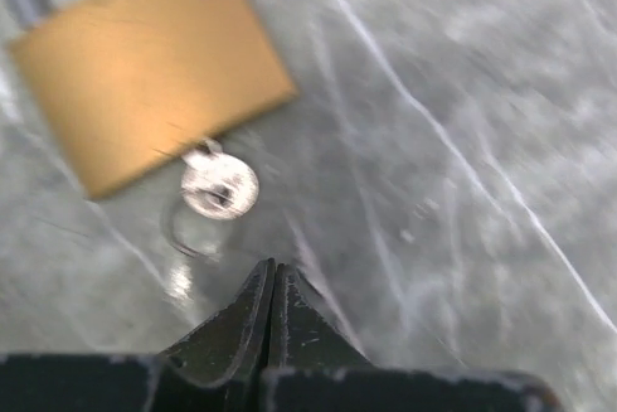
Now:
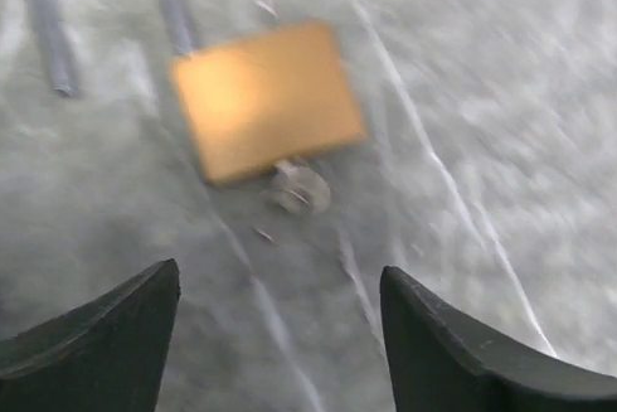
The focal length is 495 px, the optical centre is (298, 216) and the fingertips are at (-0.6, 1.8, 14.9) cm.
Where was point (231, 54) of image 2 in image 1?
[81, 14]
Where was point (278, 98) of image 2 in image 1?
[164, 64]
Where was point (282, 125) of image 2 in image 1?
[175, 101]
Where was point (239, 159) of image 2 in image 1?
[125, 160]
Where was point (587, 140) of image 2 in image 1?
out of view
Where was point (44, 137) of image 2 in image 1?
out of view
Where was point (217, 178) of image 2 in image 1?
[101, 190]
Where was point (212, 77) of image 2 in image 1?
[67, 53]
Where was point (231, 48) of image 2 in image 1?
[80, 5]
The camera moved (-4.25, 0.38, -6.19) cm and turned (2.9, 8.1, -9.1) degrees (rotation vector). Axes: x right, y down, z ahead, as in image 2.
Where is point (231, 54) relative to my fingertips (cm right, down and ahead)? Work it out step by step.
Same point in image 1: (81, 14)
Lens distortion: small
Corrected for the turn = (81, 14) rotated by (-2.9, -8.1, 9.1) degrees = (33, -9)
Disparity in x = 33 - 231 = -198 px
Pixels from centre = 33 - 298 = -265 px
Depth = (focal length * move right - pixels from centre * move ahead) / disparity = (495 * (-4.25) - (-265) * (-6.19)) / (-198) = (-2103.75 - 1640.35) / (-198) = -3744.1 / (-198) = 18.9 cm
Right of the camera = (x - centre x) * depth / focal length = (231 - 298) * 18.9 / 495 = -2.6 cm
Down from the camera = (y - centre y) * depth / focal length = (54 - 216) * 18.9 / 495 = -6.2 cm
Offset = (right, down, depth) - fingertips = (-2.6, -6.2, 18.9) - (-0.6, 1.8, 14.9) = (-2.0, -8.0, 4.0) cm
Would the fingertips close on that exact spot? no
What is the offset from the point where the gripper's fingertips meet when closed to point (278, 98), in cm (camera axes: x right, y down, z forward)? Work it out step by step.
Same point in image 1: (164, 64)
Lens distortion: small
Corrected for the turn = (164, 64) rotated by (-2.9, -8.1, 9.1) degrees = (114, 59)
Disparity in x = 114 - 278 = -164 px
Pixels from centre = 114 - 298 = -184 px
Depth = (focal length * move right - pixels from centre * move ahead) / disparity = (495 * (-4.25) - (-184) * (-6.19)) / (-164) = (-2103.75 - 1138.96) / (-164) = -3242.71 / (-164) = 19.8 cm
Right of the camera = (x - centre x) * depth / focal length = (278 - 298) * 19.8 / 495 = -0.8 cm
Down from the camera = (y - centre y) * depth / focal length = (98 - 216) * 19.8 / 495 = -4.7 cm
Offset = (right, down, depth) - fingertips = (-0.8, -4.7, 19.8) - (-0.6, 1.8, 14.9) = (-0.2, -6.5, 4.9) cm
Would the fingertips close on that exact spot? no
